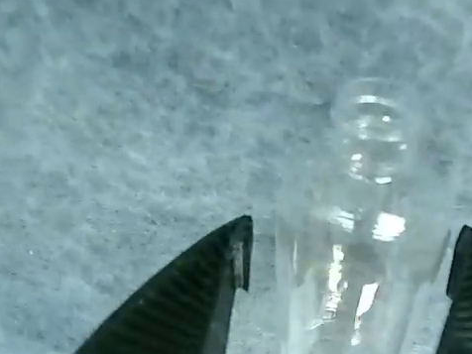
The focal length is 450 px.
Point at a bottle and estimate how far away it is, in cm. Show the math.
Location: (358, 260)
Endpoints: (277, 232), (445, 232)
Apparent span = 445 - 277 = 168 px
Real span ≈ 5.0 cm
Distance = focal length × real span / apparent span = 450 × 5.0 / 168 = 13.4 cm
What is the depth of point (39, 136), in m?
0.137
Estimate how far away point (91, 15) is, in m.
0.111
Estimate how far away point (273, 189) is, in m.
0.136
